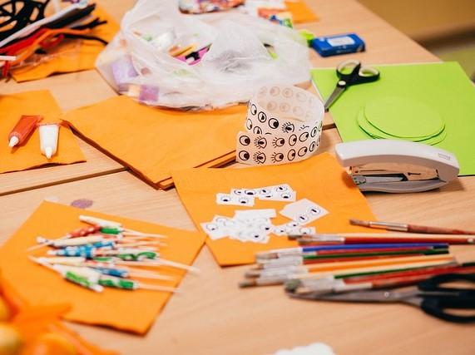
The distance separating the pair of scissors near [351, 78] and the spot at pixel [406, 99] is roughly 8 cm.
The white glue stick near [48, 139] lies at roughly 97 cm from the camera.
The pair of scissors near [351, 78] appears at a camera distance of 110 cm.
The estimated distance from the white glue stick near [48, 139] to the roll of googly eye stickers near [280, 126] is 27 cm.
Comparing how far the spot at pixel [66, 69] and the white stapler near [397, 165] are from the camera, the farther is the spot at pixel [66, 69].
